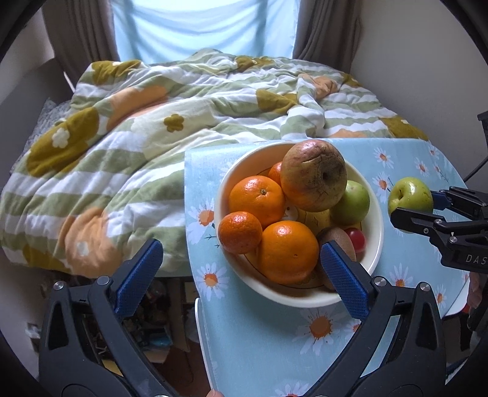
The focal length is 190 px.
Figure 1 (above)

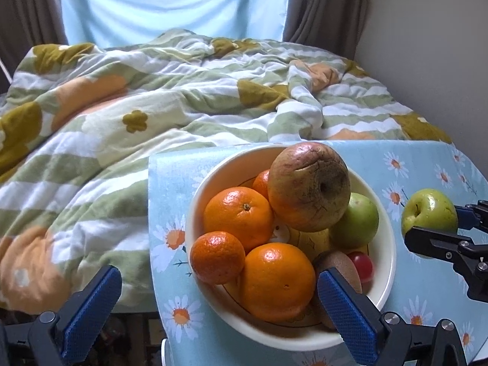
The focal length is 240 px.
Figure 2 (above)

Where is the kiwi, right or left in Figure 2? Right
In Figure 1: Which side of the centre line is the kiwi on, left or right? Right
